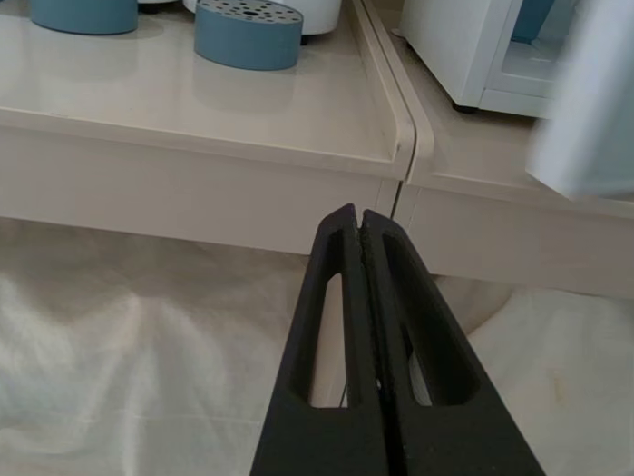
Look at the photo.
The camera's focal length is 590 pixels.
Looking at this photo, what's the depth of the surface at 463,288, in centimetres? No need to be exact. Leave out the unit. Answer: 75
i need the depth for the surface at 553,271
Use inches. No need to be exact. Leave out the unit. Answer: 22
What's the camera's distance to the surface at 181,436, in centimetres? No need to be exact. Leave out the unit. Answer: 75
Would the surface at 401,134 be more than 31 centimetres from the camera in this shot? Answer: yes
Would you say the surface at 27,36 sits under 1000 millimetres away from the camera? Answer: yes
